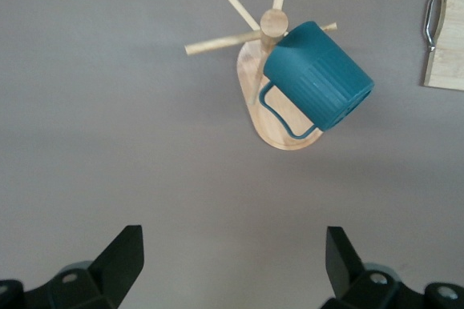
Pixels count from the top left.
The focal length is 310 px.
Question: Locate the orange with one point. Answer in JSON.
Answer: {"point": null}

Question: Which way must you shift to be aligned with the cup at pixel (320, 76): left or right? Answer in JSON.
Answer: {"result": "right"}

